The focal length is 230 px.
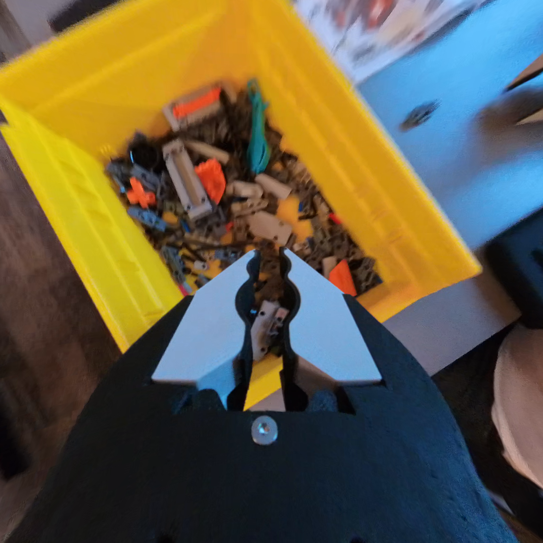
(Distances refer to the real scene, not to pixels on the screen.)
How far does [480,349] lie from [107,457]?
18.66 inches

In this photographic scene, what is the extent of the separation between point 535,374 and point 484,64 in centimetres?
37.2

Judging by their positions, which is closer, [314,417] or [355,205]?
[314,417]

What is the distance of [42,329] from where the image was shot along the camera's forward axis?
0.94 metres

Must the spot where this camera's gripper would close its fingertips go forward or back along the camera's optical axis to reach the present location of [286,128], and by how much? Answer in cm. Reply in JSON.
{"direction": "forward", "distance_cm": 8.6}

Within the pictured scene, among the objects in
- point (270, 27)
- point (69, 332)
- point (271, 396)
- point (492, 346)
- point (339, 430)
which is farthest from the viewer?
point (69, 332)

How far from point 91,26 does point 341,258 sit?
0.26 meters

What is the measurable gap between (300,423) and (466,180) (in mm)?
321

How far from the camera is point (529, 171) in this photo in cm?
25.4

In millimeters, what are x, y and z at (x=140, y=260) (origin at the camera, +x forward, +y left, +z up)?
(200, 115, 10)

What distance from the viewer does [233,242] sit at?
23.7cm

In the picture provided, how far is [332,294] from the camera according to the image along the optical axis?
9.5 centimetres

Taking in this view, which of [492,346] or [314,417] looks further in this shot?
[492,346]

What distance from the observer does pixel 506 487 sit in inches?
15.66

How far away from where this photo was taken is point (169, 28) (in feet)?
0.58

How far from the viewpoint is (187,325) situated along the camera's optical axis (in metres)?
0.08

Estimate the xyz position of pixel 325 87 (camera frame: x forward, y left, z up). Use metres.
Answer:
(0.168, -0.040, 0.136)

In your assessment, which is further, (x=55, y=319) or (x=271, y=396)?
(x=55, y=319)

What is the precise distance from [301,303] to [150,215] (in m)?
0.21

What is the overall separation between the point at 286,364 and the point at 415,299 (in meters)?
0.16

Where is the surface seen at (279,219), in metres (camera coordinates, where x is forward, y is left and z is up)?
(0.235, -0.008, 0.054)

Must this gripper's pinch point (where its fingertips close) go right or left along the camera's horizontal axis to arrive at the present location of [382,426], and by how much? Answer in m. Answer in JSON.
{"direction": "right", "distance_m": 0.027}

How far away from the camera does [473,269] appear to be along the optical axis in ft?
0.47

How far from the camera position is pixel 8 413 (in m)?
0.92

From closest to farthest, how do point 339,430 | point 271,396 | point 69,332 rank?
1. point 339,430
2. point 271,396
3. point 69,332

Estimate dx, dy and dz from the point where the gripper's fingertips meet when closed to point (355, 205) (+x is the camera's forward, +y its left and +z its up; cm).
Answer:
(5.4, -7.7, 4.6)

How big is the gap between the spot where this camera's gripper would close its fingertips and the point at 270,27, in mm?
182
